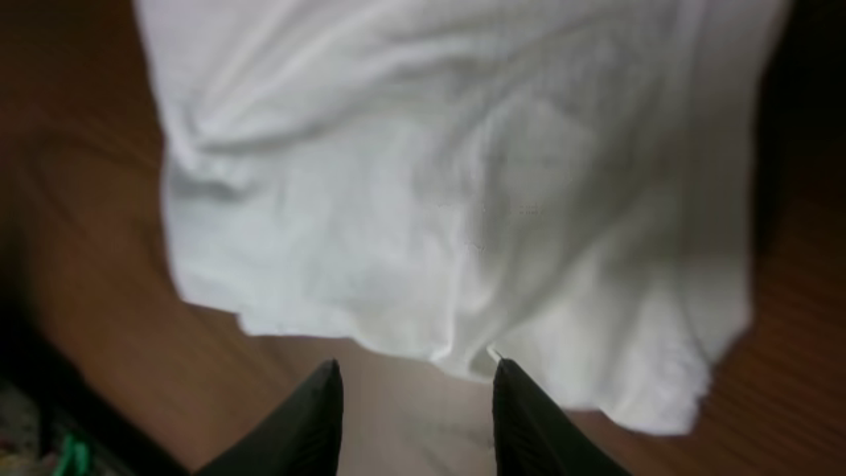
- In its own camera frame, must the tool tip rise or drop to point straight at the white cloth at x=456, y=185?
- up
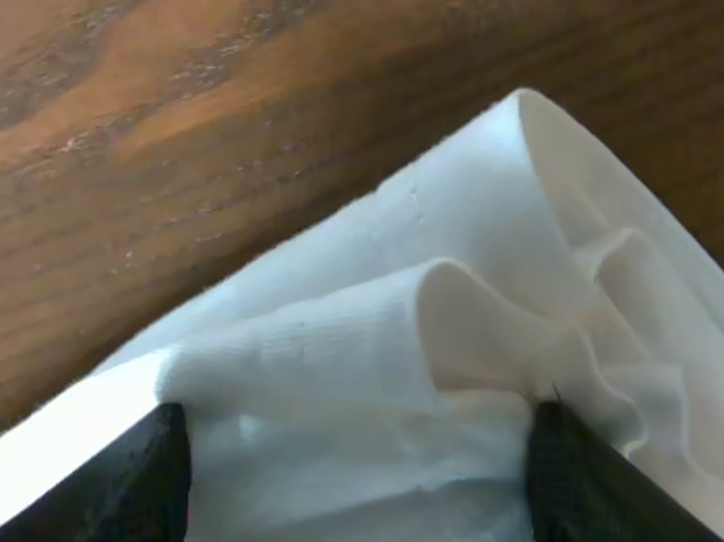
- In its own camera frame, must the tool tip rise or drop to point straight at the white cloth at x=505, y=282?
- up
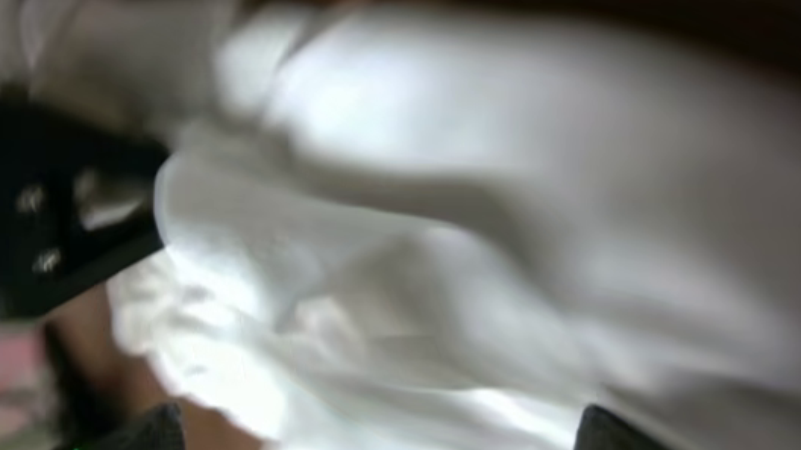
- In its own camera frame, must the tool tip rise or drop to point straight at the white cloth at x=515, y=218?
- up
